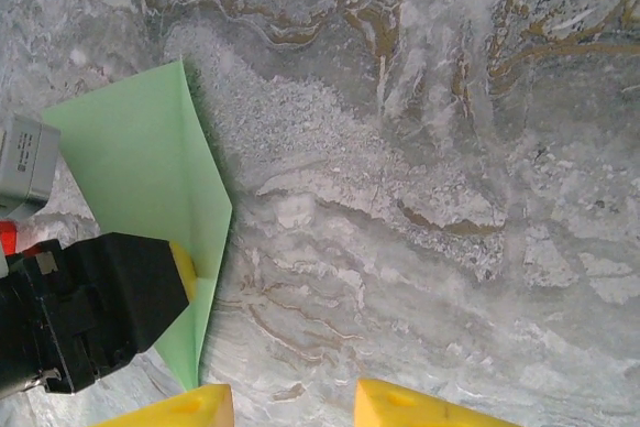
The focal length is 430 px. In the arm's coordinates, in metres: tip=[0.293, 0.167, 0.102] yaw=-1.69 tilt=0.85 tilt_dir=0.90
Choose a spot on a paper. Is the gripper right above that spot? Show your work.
Paper: pixel (135, 150)
Where the gripper would land: (459, 327)
Error right in the image ≈ -0.202 m
Error up in the image ≈ 0.089 m
Image right, in the arm's axes = (cos(yaw), sin(yaw)) = (cos(-1.69), sin(-1.69)) = (-0.119, -0.993)
Image up, in the arm's axes = (-sin(yaw), cos(yaw)) = (0.993, -0.119)
Move = error right × image right + error up × image up = -0.202 × (-0.119, -0.993) + 0.089 × (0.993, -0.119) = (0.112, 0.190) m
New position = tip + move = (0.293, 0.167) + (0.112, 0.190) = (0.405, 0.357) m
Length of the move = √(0.112² + 0.190²) = 0.221 m
Lined up (within 0.02 m)? 0.221 ≥ 0.02, so no
